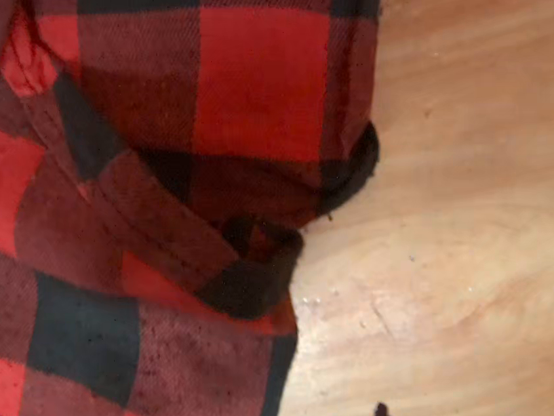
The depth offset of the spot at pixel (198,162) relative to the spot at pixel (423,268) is -2.2 centimeters.
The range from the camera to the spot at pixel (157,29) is 13.2 centimeters.
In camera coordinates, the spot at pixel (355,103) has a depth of 14.6 centimeters.
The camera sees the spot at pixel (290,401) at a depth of 17.4 centimeters.
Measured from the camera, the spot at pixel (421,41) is 15.2 centimeters away.
